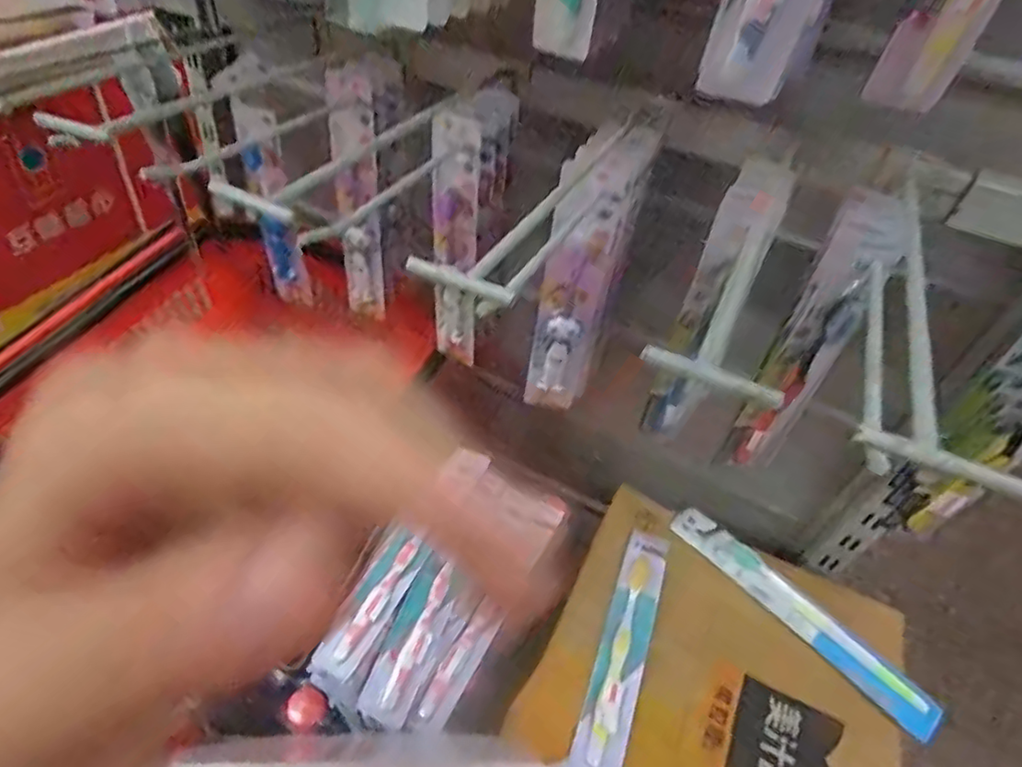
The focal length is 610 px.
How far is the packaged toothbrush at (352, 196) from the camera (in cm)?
53.3
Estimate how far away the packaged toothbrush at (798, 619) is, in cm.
54.2
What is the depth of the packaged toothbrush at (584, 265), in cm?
44.5
